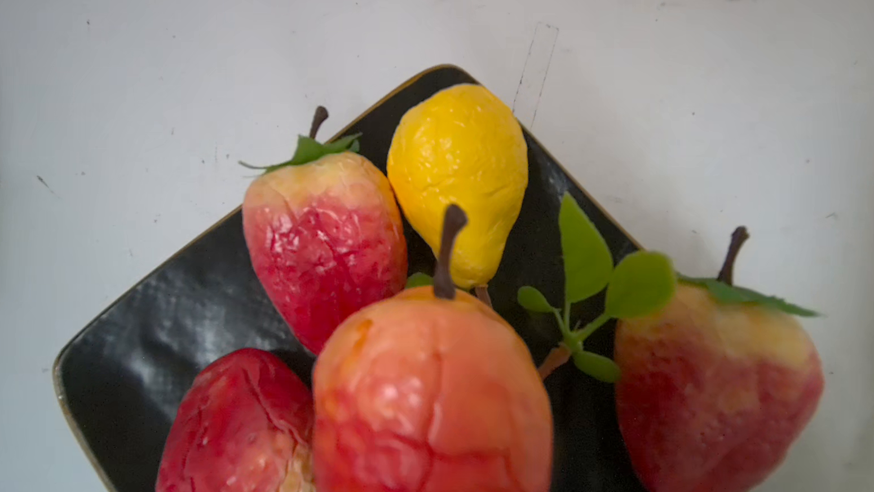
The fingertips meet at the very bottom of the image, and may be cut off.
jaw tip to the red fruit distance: 4.2cm
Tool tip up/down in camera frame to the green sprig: up
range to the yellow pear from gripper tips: 8.4cm
